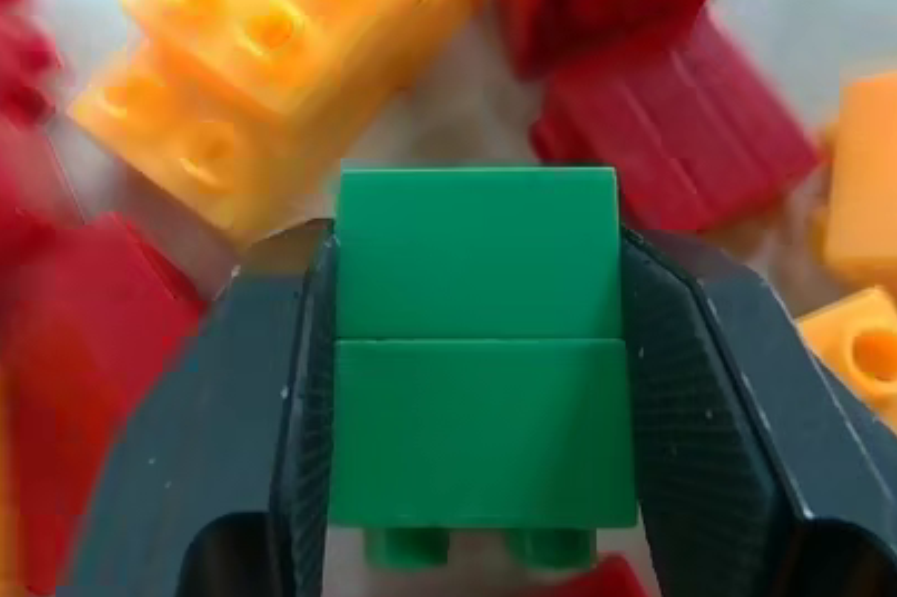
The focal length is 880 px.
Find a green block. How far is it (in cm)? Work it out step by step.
Location: (448, 250)
Endpoints: (478, 170), (478, 337)
Apparent size = 337 − 170 = 167 px
Real size ≈ 1.8 cm
Distance = focal length × real size / apparent size = 880 × 1.8 / 167 = 9.5 cm
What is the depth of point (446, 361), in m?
0.09
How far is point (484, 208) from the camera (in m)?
0.09
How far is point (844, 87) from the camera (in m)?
0.13
